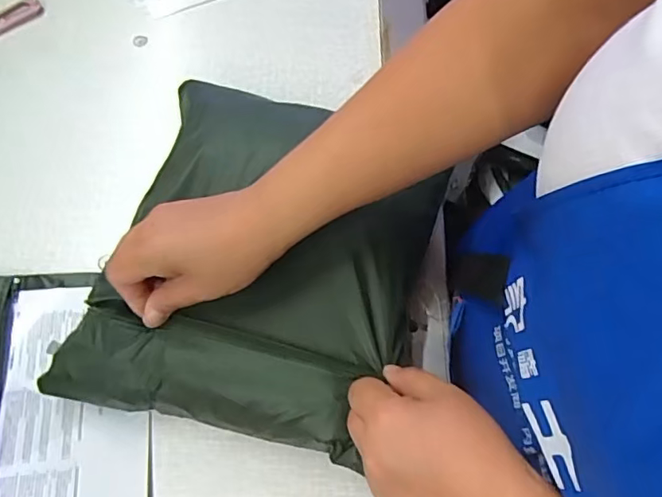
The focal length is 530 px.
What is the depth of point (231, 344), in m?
0.375
